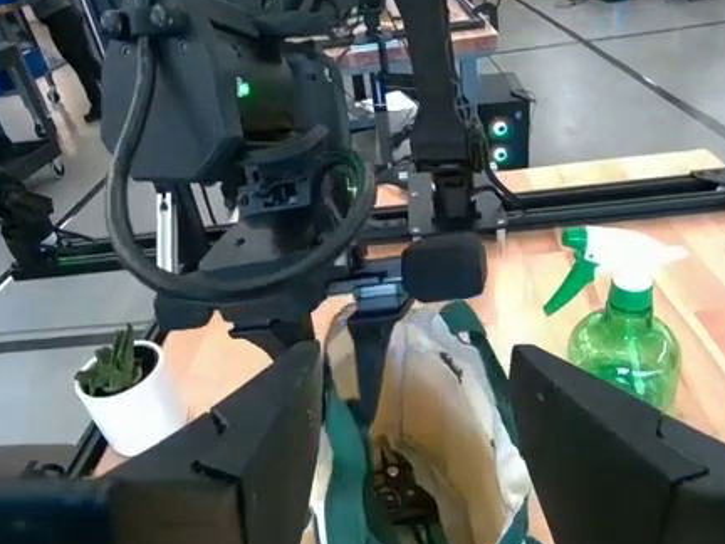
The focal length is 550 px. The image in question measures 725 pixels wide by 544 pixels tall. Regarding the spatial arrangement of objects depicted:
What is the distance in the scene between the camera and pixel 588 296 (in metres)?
0.572

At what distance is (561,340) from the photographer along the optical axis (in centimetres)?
52.5

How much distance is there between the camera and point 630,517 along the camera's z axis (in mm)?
67

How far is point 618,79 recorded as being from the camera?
3640 mm

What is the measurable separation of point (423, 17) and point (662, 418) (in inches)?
21.36

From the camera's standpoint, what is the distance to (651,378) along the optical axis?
41.6cm

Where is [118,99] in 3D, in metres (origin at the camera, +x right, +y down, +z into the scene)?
(-0.097, -0.068, 0.216)

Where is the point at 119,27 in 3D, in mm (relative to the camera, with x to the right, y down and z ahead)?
(-92, -93, 207)

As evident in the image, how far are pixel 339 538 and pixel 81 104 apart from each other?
17.366 feet

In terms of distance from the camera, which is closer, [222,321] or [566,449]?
[566,449]

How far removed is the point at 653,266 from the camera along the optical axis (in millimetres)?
386

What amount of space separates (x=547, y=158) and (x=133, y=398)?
8.814 ft

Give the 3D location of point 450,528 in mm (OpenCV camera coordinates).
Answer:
(61, 176, 371)

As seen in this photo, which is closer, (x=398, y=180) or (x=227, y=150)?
(x=227, y=150)

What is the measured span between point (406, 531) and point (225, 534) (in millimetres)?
366

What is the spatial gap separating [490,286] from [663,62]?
13.231 ft

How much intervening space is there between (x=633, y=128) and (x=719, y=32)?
209.6 centimetres

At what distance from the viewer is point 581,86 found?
3620mm

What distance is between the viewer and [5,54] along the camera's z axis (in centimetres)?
337.7

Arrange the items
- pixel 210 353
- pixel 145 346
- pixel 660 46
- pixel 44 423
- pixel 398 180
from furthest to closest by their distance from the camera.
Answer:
1. pixel 660 46
2. pixel 44 423
3. pixel 398 180
4. pixel 210 353
5. pixel 145 346

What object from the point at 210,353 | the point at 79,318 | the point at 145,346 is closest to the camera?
the point at 145,346

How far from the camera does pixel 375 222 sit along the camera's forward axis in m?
0.735

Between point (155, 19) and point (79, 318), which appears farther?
point (79, 318)
